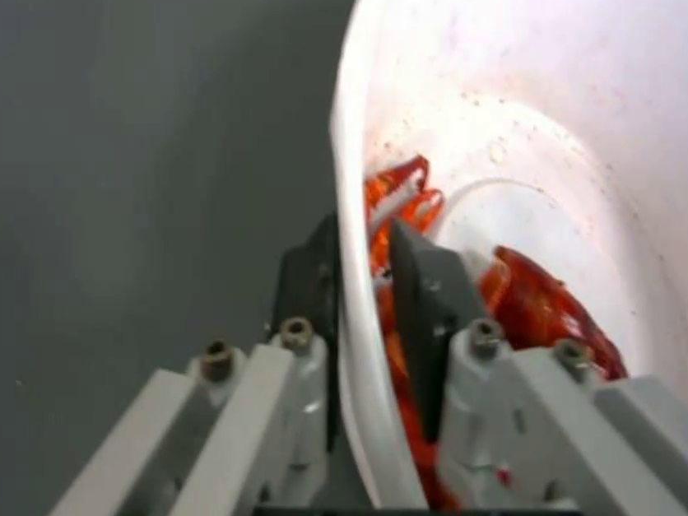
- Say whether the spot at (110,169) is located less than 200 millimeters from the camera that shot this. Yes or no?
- yes
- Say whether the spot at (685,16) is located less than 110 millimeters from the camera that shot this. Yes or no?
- no
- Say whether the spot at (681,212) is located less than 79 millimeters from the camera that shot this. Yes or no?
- no
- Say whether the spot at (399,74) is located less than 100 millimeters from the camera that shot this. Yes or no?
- no
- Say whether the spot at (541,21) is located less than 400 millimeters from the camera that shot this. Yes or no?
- yes
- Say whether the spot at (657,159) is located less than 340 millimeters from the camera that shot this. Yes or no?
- yes
